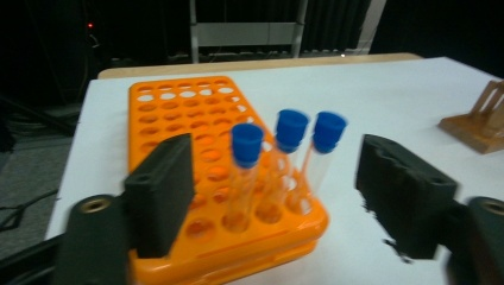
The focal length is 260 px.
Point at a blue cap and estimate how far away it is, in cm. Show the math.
Position in the image: (247, 133)
Endpoints: (247, 124), (247, 168)
Span in the image = 168 − 124 = 44 px
Actual span ≈ 2.2 cm
Depth = focal length × actual span ÷ span in the image = 260 × 2.2 ÷ 44 = 13.0 cm
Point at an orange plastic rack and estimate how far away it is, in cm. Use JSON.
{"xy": [196, 106], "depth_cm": 27.1}
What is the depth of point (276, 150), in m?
0.14
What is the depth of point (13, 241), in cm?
81.3
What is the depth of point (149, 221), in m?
0.07
